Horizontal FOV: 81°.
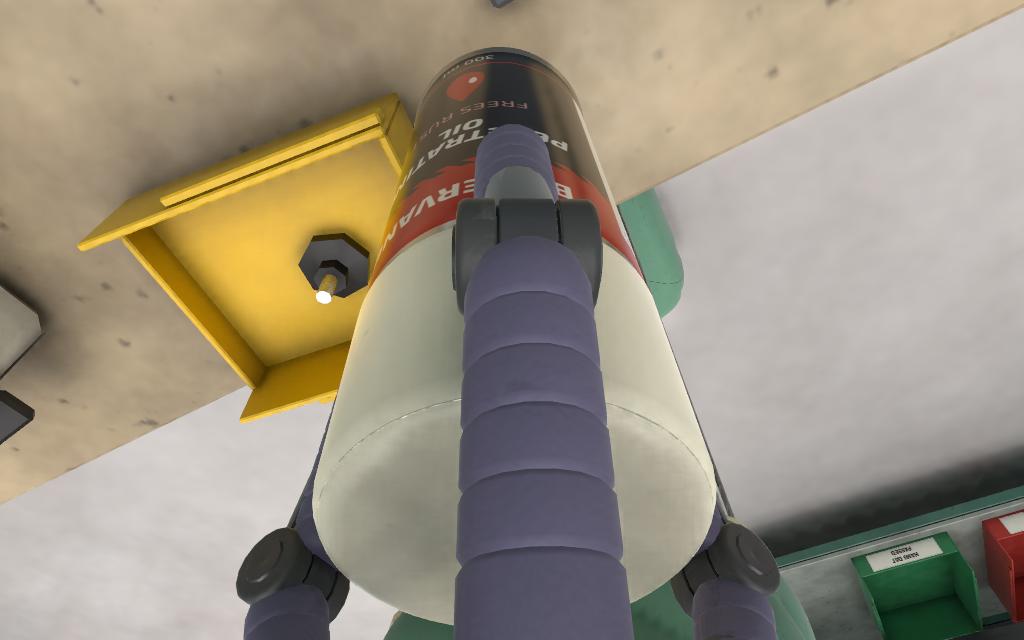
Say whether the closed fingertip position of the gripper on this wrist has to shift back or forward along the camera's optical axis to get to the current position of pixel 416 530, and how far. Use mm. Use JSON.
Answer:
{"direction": "back", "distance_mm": 40}

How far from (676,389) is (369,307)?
56mm

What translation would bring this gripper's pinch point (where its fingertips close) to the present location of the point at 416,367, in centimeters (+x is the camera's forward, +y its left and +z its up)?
(-4.9, 1.3, -0.1)

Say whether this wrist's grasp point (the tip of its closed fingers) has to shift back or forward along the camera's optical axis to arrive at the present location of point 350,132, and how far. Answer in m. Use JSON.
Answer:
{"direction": "forward", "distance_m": 0.123}

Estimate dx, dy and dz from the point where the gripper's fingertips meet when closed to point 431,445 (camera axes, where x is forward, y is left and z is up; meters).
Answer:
(-0.052, 0.010, -0.011)

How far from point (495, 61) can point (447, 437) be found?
6.25 inches

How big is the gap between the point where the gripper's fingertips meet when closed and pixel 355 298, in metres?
0.25

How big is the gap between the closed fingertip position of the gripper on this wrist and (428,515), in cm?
5.0

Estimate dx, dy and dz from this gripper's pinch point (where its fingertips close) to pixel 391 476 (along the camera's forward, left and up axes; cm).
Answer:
(-4.8, 1.6, -1.6)

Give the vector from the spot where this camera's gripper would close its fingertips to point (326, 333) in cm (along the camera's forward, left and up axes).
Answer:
(24.2, 11.5, -0.2)

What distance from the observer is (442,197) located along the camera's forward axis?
0.407 ft

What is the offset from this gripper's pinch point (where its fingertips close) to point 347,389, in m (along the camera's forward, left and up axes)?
(-0.038, 0.025, -0.005)

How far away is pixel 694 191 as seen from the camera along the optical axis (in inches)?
49.24

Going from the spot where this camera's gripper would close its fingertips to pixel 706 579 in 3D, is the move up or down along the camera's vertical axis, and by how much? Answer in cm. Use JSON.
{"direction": "down", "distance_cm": 4.1}

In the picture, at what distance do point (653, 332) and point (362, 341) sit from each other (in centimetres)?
4.9

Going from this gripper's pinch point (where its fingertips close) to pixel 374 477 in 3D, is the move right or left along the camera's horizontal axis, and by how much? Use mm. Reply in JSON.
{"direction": "left", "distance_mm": 18}

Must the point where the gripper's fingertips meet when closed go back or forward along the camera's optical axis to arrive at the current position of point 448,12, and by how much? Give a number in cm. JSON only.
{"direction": "forward", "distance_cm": 14.0}

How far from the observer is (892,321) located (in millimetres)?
1475

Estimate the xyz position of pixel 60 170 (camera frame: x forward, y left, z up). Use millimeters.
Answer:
(309, 234, 77)

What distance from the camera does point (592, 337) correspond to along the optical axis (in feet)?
0.19
